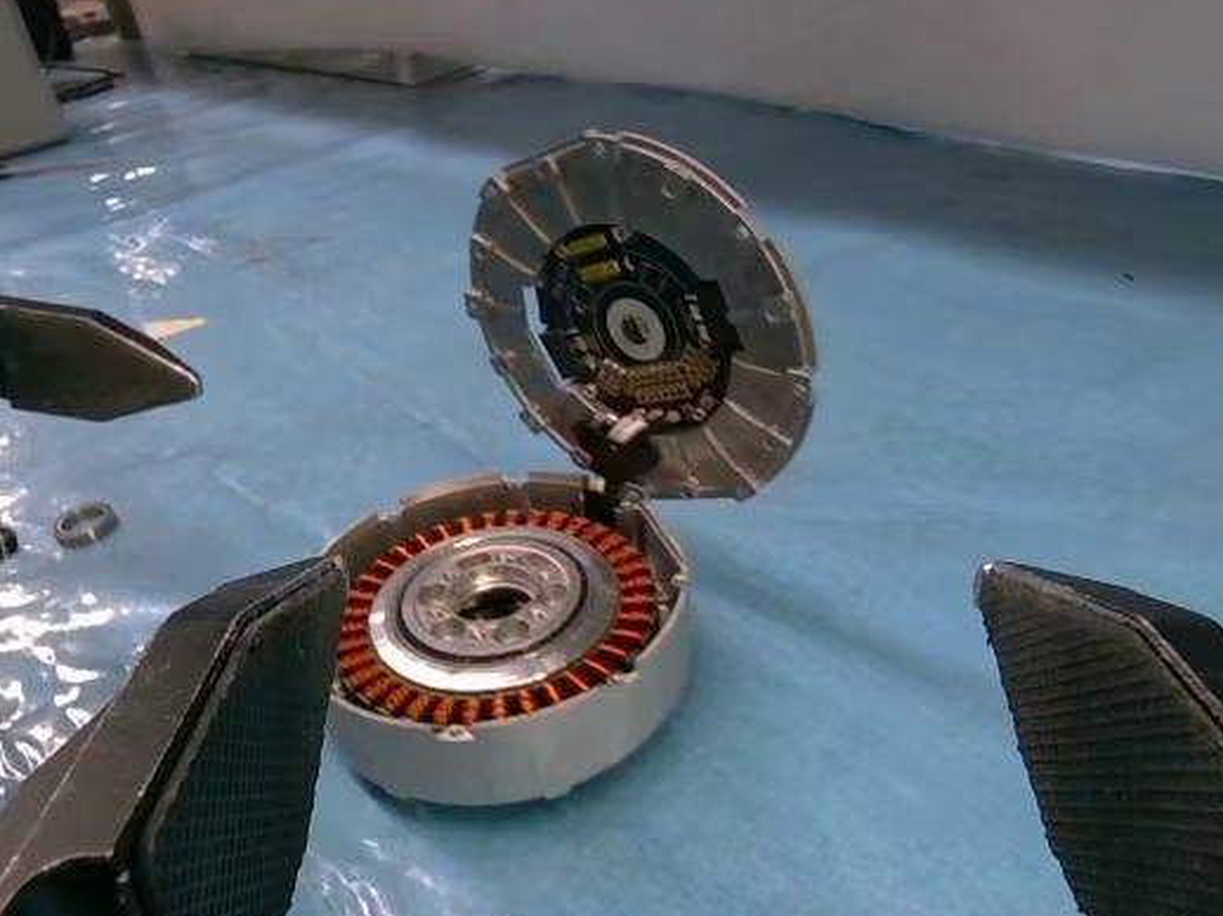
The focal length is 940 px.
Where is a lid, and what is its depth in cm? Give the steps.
Location: (648, 331)
Opposite edges: (547, 152), (743, 496)
Apparent size = sqrt((743 - 547)**2 + (496 - 152)**2) = 396 px
Real size ~ 8.6 cm
Depth = focal length * real size / apparent size = 940 * 8.6 / 396 = 20.4 cm
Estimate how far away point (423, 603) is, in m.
0.218
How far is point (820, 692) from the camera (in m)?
0.225
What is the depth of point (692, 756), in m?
0.214
